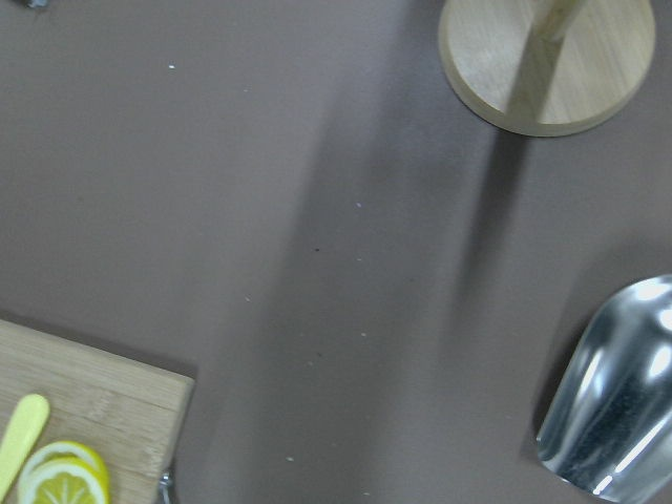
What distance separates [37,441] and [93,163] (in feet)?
0.656

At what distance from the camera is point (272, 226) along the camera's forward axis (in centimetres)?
35.2

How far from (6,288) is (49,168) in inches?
3.75

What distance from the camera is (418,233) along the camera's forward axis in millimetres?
343

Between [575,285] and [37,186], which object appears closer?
[575,285]

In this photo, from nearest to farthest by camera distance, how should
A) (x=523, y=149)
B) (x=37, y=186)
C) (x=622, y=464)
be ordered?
(x=622, y=464) < (x=523, y=149) < (x=37, y=186)

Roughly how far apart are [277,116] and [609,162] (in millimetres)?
239

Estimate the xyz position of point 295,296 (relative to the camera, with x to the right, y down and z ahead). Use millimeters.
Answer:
(-30, 33, 343)

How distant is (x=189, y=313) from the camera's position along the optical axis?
1.140ft

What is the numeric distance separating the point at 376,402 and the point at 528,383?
0.102 meters

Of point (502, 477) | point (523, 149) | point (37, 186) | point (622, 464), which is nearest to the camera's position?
point (622, 464)

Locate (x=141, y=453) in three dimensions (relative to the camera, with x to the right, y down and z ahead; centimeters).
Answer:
(-12.9, 13.3, 31.9)

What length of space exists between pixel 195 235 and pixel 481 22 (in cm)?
25.7

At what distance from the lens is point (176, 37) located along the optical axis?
0.378 meters

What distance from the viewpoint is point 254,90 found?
367 millimetres

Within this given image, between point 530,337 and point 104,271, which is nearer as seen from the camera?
point 530,337

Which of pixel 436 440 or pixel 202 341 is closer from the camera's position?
pixel 436 440

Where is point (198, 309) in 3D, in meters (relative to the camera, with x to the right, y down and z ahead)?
(-0.099, 0.042, 0.348)

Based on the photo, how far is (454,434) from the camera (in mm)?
323

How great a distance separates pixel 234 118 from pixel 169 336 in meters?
0.168

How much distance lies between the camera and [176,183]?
0.362 metres

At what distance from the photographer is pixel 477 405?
0.324m

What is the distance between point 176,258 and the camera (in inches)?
13.94
